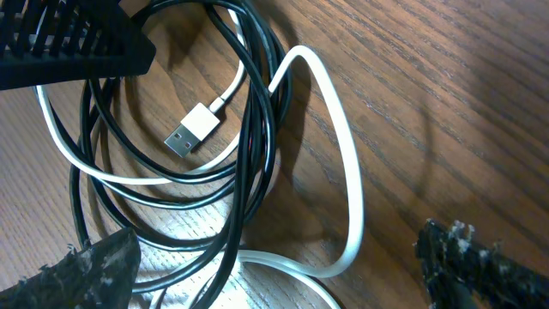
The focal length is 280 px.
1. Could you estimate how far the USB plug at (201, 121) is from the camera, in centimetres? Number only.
13.9
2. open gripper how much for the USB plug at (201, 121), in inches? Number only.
0.6
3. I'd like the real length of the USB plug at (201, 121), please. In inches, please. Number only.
1.1
